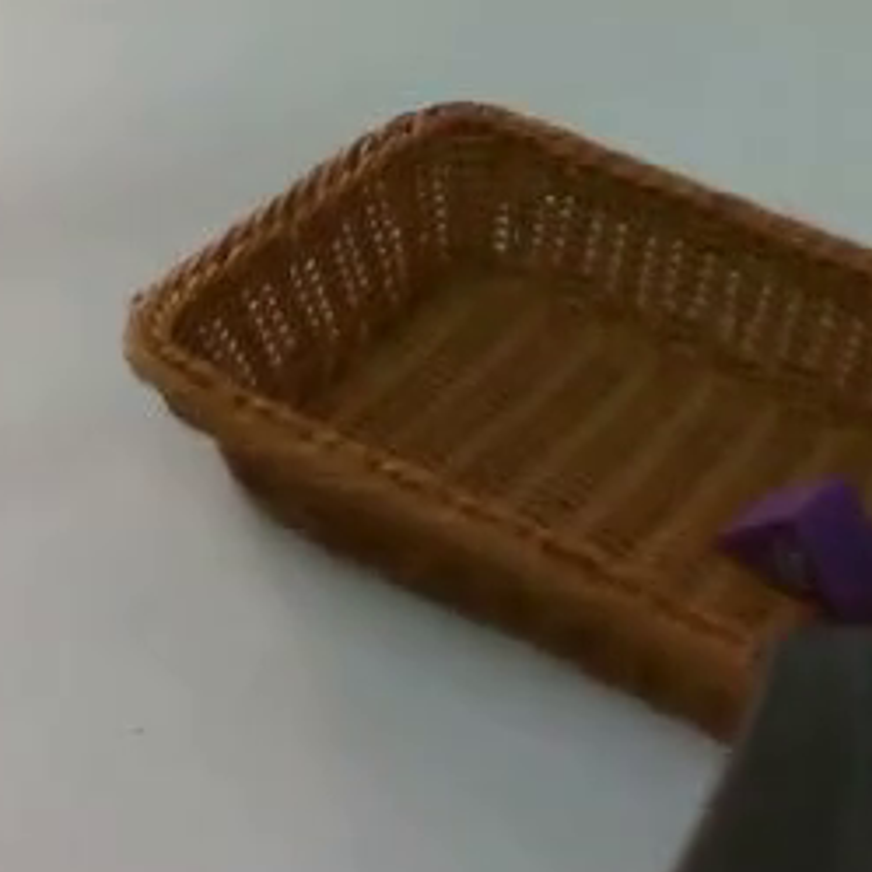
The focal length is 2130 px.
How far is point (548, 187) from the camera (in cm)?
78.8
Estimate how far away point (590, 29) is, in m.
0.989
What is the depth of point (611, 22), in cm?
99.7
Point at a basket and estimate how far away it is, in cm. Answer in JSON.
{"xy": [502, 355], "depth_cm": 77.1}
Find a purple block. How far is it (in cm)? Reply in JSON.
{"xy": [807, 537], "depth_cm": 66.4}
